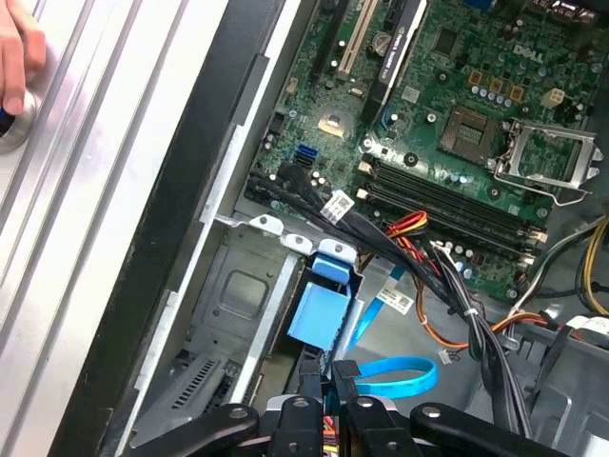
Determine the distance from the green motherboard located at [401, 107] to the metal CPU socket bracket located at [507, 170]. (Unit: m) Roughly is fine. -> 0.10 m
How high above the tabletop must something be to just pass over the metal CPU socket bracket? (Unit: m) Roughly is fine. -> 0.04 m
